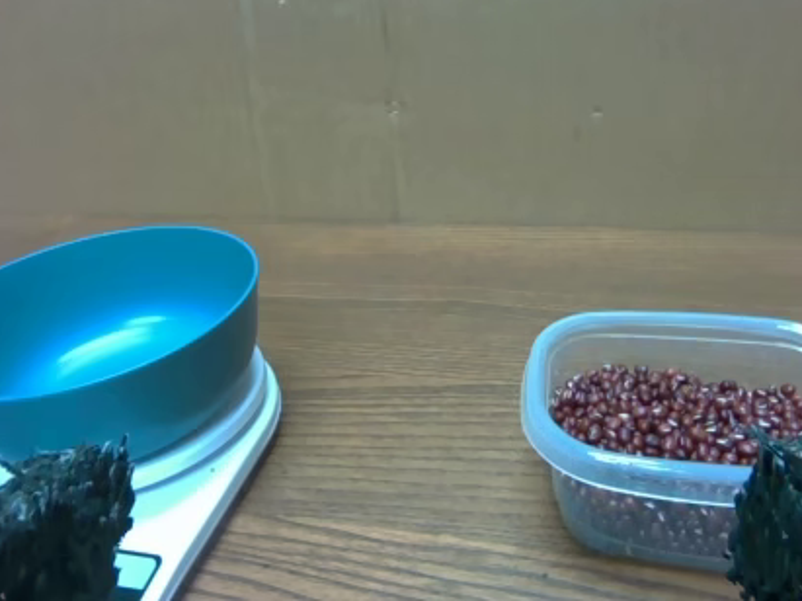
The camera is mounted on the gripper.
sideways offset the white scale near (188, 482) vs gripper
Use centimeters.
12.7 cm to the left.

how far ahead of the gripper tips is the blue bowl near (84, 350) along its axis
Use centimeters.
24.9 cm.

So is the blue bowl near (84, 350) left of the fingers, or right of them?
Left.

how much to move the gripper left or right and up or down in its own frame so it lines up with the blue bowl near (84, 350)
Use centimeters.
21.9 cm to the left and 14.6 cm down.

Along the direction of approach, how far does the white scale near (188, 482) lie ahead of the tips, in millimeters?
164 mm.

